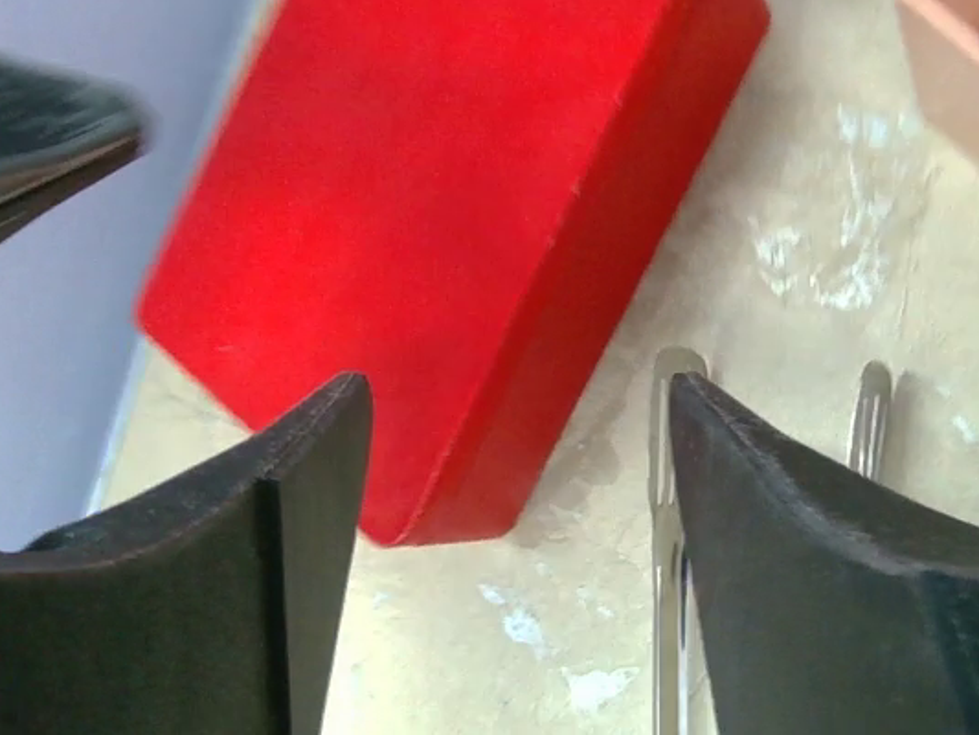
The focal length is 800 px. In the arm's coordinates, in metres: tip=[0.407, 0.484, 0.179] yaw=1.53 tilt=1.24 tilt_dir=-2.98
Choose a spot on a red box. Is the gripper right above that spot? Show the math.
Red box: at (498, 72)
Where the gripper would land: (753, 462)
Error right in the picture ≈ -0.062 m
Error up in the picture ≈ 0.138 m
Picture right, in the arm's axes = (cos(yaw), sin(yaw)) = (cos(1.53), sin(1.53)) = (0.041, 0.999)
Picture up, in the arm's axes = (-sin(yaw), cos(yaw)) = (-0.999, 0.041)
Move = error right × picture right + error up × picture up = -0.062 × (0.041, 0.999) + 0.138 × (-0.999, 0.041) = (-0.140, -0.056) m
Target = tip + move = (0.407, 0.484) + (-0.140, -0.056) = (0.267, 0.428) m
Distance to move = √((-0.140)² + (-0.056)²) = 0.151 m
Lined up (within 0.02 m)? 0.151 ≥ 0.02, so no
